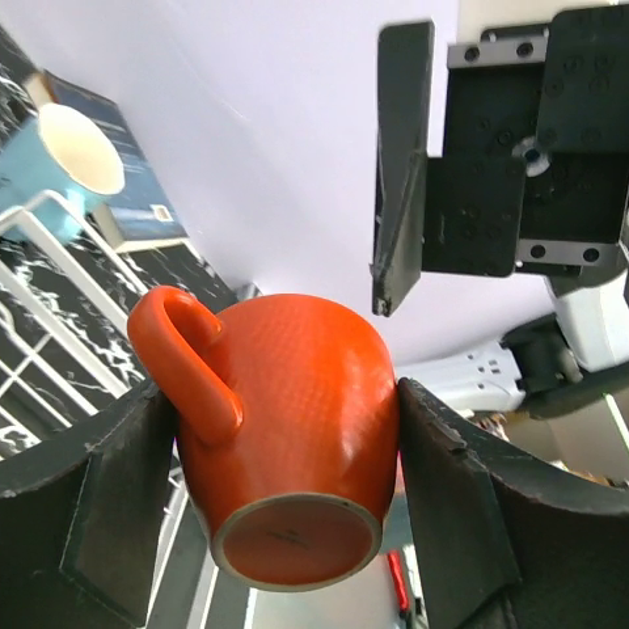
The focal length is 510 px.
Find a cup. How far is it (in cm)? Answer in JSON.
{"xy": [278, 383], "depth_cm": 11.4}
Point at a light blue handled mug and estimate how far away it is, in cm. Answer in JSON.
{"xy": [60, 151], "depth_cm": 40.9}
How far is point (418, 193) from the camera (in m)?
0.185
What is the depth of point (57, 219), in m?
0.383
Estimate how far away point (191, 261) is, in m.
0.713
